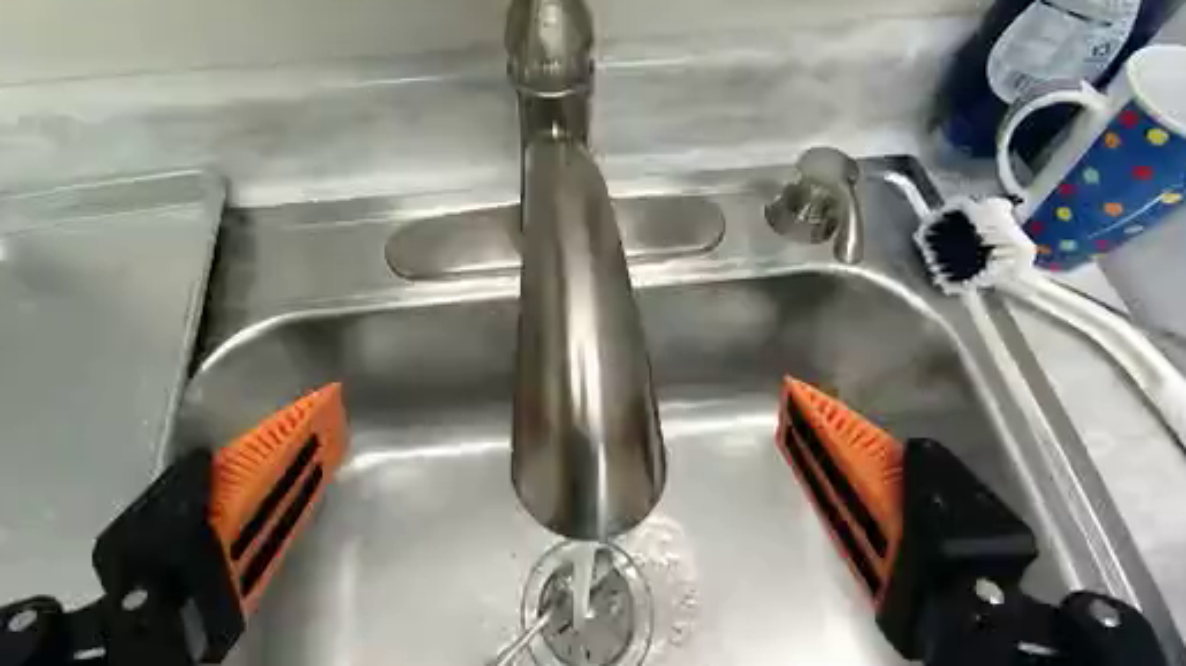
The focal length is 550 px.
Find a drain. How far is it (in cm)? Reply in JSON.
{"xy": [593, 657], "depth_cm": 46.8}
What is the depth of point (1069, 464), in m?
0.334
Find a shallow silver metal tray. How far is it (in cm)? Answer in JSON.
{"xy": [5, 411], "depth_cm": 35.5}
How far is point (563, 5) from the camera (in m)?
0.266
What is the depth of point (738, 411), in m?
0.542
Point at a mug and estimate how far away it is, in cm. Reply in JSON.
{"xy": [1182, 118], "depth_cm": 29.9}
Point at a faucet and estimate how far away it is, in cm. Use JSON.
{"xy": [588, 434], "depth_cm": 16.1}
